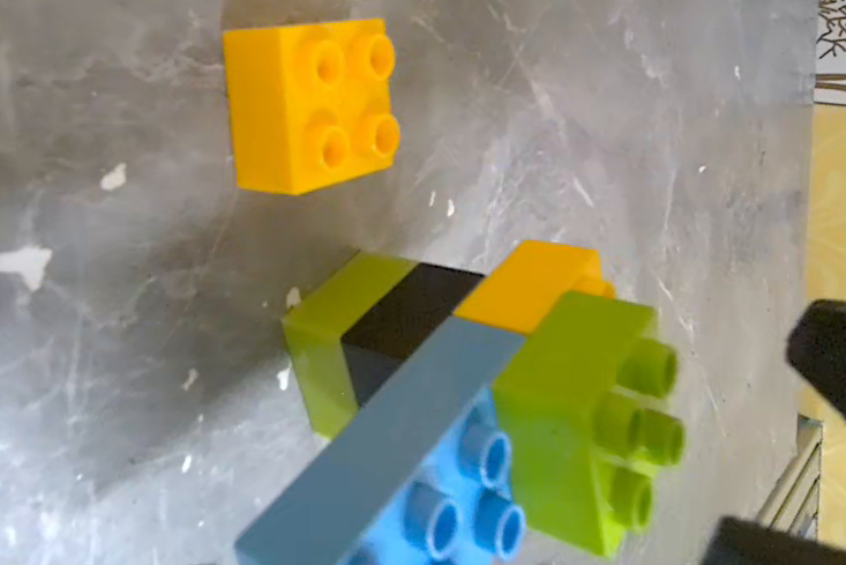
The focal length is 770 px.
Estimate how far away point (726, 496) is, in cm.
46.5
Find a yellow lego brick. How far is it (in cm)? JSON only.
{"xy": [306, 77], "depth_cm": 15.1}
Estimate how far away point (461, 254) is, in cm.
23.3
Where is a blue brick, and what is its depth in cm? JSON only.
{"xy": [375, 545], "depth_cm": 12.0}
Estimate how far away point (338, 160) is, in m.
0.159
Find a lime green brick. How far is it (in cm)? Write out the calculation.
Pixel: (583, 386)
Edges: (507, 432), (671, 415)
Size in pixels = √((671 − 507)² + (432 − 415)²) = 165 px
Actual size ≈ 3.0 cm
Distance from the camera = focal length × actual size / size in pixels = 770 × 3.0 / 165 = 14.0 cm
